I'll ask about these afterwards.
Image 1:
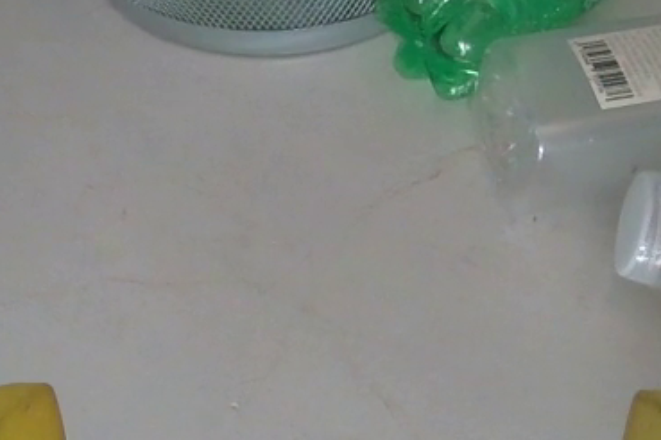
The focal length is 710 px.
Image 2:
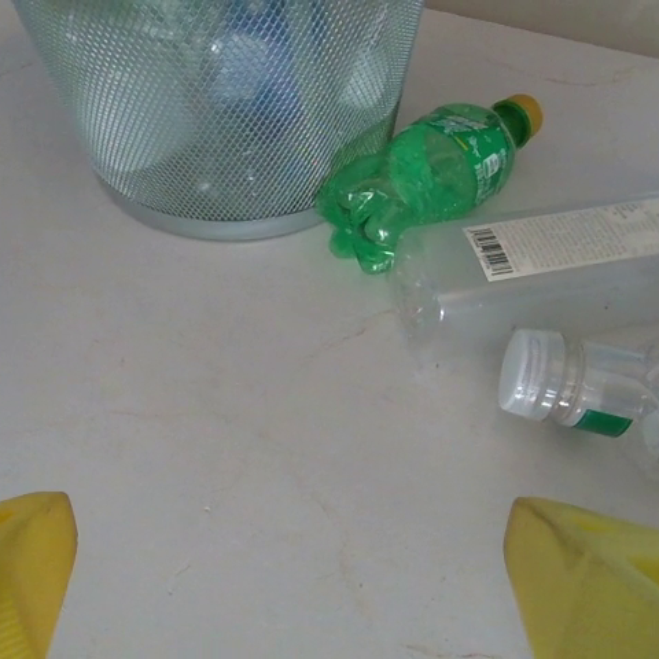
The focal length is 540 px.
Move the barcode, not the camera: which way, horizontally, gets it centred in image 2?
left
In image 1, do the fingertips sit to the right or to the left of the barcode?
left
